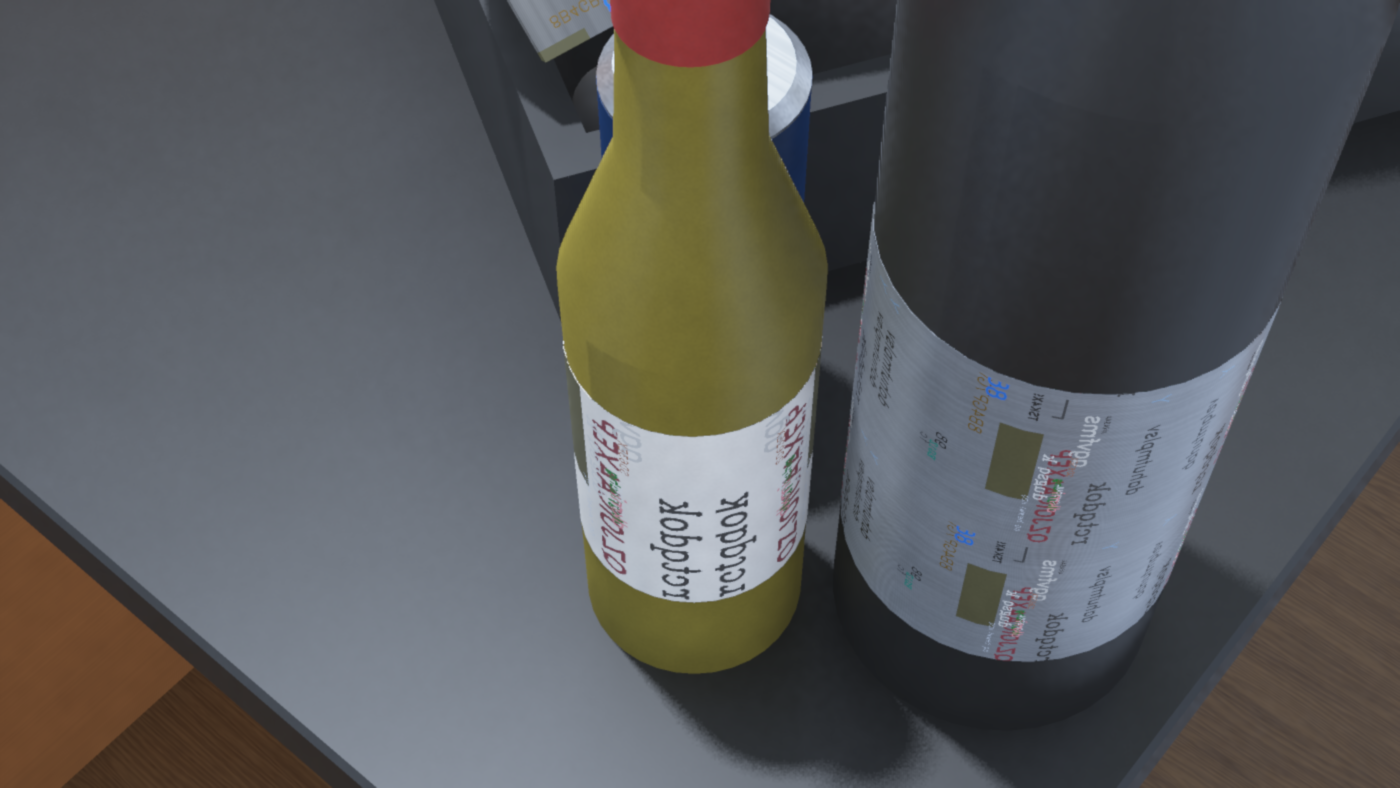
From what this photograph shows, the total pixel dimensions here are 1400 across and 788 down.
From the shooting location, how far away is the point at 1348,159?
2.030ft

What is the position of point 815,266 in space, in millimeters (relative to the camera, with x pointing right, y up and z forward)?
(25, 28, 406)

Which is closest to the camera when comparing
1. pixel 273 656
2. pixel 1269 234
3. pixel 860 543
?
pixel 1269 234

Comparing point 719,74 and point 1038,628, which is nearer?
point 719,74

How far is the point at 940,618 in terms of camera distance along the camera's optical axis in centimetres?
46.2

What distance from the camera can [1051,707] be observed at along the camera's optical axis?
492mm

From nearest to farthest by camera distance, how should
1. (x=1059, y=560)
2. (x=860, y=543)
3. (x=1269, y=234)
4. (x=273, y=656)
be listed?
(x=1269, y=234), (x=1059, y=560), (x=860, y=543), (x=273, y=656)

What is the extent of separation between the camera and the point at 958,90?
0.33m

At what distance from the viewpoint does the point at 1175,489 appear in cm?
41.7

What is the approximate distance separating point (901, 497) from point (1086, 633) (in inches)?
2.53

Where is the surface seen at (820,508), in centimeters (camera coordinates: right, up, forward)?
(3.5, -3.3, 54.1)

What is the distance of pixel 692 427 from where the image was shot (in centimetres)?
41.3

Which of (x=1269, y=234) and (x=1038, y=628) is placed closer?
(x=1269, y=234)

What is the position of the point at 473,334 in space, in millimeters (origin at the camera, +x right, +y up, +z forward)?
(-70, 18, 577)

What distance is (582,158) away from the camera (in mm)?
518

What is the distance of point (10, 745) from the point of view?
1.39 metres

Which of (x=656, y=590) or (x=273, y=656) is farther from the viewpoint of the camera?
(x=273, y=656)

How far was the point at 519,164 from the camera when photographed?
570 mm

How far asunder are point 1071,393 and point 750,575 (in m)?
0.13

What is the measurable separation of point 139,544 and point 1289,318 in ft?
1.15

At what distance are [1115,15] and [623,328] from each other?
0.13m

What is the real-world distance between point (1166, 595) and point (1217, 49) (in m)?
0.25

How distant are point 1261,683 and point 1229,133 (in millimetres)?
1296
